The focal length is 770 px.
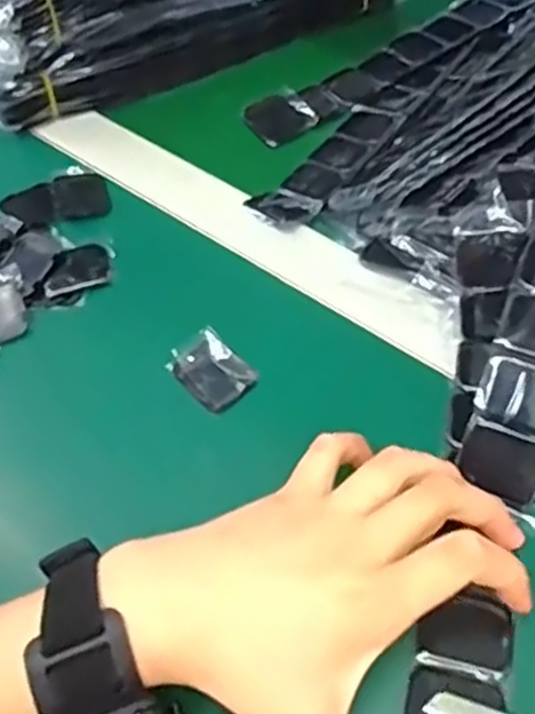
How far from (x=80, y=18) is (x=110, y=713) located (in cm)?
42.8

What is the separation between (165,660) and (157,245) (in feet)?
0.84

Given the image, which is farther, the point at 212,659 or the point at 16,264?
the point at 16,264

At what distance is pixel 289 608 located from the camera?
0.30 meters

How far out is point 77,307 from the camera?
459 millimetres

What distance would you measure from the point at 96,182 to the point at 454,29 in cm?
30.1

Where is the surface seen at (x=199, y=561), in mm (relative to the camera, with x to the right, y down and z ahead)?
(-26, 77, 313)

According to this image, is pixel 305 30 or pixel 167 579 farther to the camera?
pixel 305 30

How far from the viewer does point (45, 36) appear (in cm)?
50.0

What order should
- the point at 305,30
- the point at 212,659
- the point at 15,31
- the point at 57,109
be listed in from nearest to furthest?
the point at 212,659
the point at 15,31
the point at 57,109
the point at 305,30

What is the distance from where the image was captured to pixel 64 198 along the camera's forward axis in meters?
0.50

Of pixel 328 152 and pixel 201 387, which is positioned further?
pixel 328 152

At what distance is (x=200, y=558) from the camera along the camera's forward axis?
1.029ft

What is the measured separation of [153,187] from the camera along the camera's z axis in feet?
1.64

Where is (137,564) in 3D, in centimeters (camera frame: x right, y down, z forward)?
(-4.9, 7.8, 31.2)

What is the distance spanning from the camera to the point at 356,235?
46.4 cm

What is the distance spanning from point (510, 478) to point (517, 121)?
0.729 ft

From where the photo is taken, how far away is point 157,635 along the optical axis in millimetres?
292

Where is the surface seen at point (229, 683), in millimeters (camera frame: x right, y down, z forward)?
(-13, 116, 297)

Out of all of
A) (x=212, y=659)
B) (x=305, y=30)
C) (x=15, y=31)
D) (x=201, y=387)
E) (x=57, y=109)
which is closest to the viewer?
(x=212, y=659)

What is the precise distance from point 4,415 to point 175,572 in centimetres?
17.2

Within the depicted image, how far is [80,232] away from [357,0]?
0.991 ft

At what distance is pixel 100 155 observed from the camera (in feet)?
1.73
